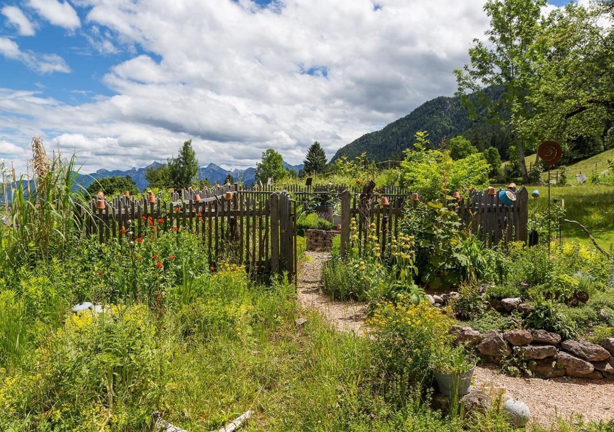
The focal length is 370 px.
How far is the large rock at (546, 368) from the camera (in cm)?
398.6
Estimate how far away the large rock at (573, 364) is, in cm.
391.8
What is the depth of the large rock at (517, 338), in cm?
405.9
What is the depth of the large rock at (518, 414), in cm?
301.2
